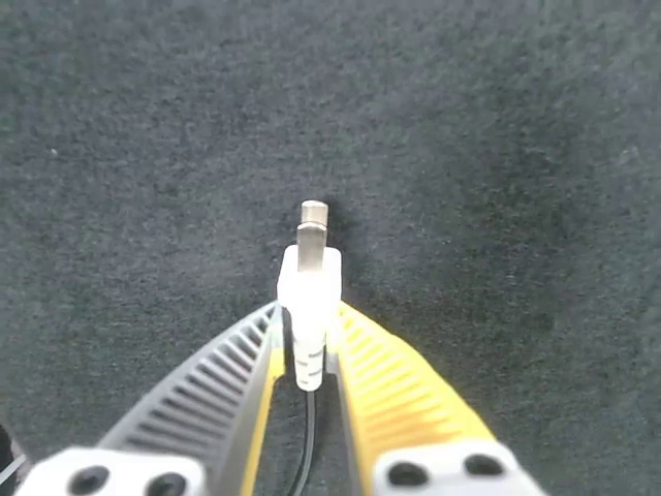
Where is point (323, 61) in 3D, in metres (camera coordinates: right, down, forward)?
(0.001, -0.042, 0.109)

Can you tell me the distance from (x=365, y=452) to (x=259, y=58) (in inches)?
3.39

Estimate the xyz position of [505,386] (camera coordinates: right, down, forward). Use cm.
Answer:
(6.0, 4.6, 15.1)

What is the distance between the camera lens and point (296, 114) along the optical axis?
0.375 ft

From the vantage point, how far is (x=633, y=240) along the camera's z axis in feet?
0.423

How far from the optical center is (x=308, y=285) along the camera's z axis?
114 mm

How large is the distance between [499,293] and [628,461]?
90 millimetres

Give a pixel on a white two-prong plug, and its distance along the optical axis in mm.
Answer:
(308, 295), 114 mm

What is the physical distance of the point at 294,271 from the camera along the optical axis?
117 mm

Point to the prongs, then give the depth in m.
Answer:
[312,233], 0.110 m

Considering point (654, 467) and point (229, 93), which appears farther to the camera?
point (654, 467)

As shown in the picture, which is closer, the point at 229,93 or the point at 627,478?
the point at 229,93

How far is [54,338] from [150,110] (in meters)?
0.079

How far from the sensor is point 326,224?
0.417 ft

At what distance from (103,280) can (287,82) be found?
7.7cm

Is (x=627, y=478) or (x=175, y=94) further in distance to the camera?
(x=627, y=478)

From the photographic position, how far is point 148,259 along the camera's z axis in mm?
132

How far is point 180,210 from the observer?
0.125 meters

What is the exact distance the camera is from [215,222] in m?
0.127
